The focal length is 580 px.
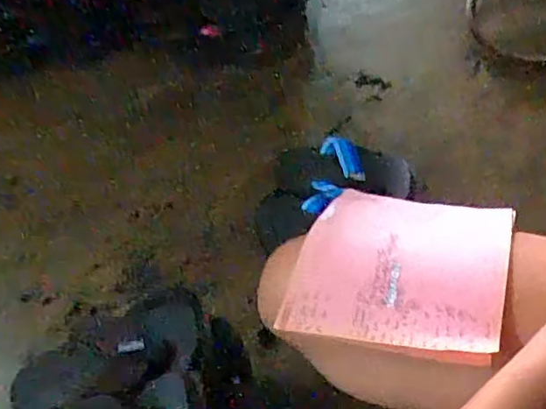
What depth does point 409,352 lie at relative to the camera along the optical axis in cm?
39.4

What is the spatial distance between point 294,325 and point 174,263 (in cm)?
39.6

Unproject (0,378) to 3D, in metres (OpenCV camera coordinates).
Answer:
(-0.311, 0.212, 0.763)

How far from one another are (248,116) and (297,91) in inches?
3.28

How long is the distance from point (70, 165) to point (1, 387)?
27.8cm

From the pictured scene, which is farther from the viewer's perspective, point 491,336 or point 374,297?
point 374,297

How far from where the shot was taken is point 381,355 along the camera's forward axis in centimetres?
40.9

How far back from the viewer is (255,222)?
0.799m

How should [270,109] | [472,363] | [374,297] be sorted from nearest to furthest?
[472,363] < [374,297] < [270,109]

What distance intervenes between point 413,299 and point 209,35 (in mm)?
611

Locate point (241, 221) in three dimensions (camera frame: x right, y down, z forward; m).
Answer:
(-0.033, 0.025, 0.791)

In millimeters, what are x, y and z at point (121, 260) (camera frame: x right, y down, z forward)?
(-186, 78, 821)

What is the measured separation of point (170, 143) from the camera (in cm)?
80.2

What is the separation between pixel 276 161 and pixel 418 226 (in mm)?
330

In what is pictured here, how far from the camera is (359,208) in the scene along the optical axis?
0.514 metres

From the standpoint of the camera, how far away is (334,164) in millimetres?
790

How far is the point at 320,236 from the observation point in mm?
474

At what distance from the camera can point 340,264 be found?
0.449m

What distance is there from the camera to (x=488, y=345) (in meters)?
0.378

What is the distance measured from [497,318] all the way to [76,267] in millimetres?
583

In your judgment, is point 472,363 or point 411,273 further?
point 411,273

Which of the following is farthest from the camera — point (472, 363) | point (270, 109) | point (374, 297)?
point (270, 109)
